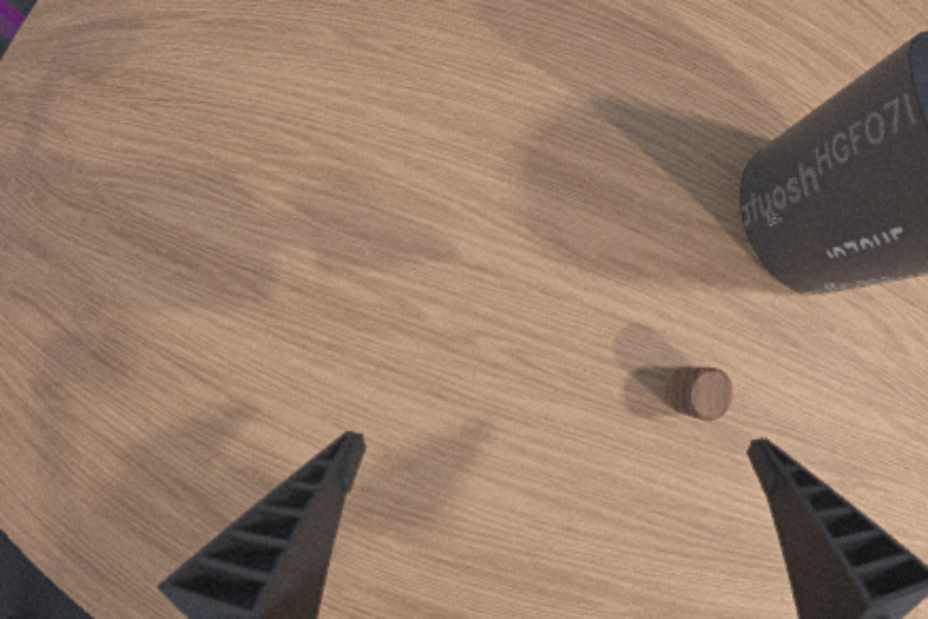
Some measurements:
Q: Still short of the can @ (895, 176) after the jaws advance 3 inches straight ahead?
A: No.
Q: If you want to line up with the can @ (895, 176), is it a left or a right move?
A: Pretty sure it's right.
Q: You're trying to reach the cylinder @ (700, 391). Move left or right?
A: Right for the cylinder @ (700, 391).
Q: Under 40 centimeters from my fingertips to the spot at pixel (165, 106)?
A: Yes.
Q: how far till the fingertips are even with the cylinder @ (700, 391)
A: 4.7 centimeters forward.
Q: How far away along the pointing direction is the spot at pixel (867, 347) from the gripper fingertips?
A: Around 8.3 centimeters to go.
